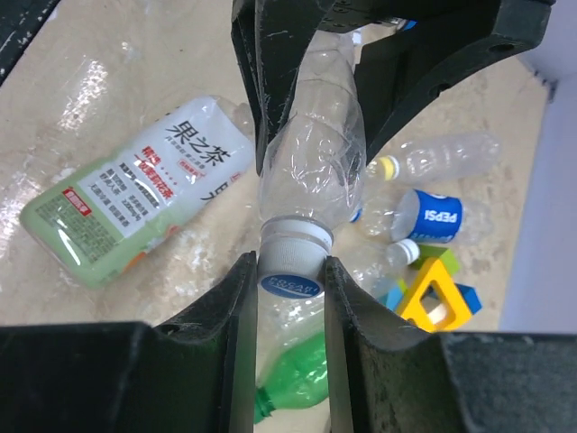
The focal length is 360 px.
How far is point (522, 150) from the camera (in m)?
0.630
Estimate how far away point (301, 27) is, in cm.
11.2
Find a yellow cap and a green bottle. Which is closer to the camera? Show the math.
Yellow cap: at (389, 162), depth ≈ 42.4 cm
Green bottle: at (295, 383), depth ≈ 34.7 cm
Depths: 34.7 < 42.4
Answer: green bottle
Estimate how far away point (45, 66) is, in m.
0.306
